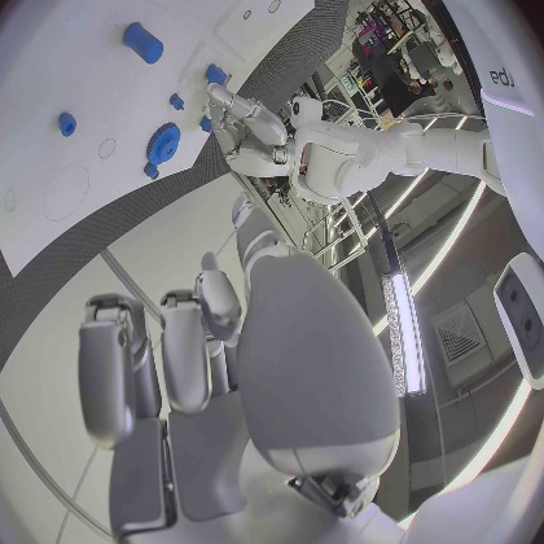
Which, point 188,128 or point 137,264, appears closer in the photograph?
point 188,128

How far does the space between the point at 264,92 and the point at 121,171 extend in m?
0.394

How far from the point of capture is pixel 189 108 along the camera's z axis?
0.218 m

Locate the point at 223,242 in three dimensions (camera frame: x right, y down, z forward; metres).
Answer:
(-0.381, -0.187, 1.349)

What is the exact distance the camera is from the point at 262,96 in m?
0.394

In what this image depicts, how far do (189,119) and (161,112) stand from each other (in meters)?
0.079

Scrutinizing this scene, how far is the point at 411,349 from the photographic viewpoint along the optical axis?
476mm

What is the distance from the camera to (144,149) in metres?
0.197

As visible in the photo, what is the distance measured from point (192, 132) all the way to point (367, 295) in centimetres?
322.1

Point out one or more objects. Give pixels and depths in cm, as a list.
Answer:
- blue gear (163,143): 20.9 cm

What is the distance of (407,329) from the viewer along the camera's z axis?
0.509 metres

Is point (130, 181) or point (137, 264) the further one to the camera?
point (137, 264)

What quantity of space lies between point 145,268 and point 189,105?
0.926 metres

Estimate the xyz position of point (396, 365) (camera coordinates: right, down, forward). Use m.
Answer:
(0.435, 0.248, 0.485)

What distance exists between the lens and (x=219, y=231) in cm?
132.5

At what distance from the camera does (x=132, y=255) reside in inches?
32.07

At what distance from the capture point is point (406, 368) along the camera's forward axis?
46.2 centimetres

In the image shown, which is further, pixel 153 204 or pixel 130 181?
pixel 153 204
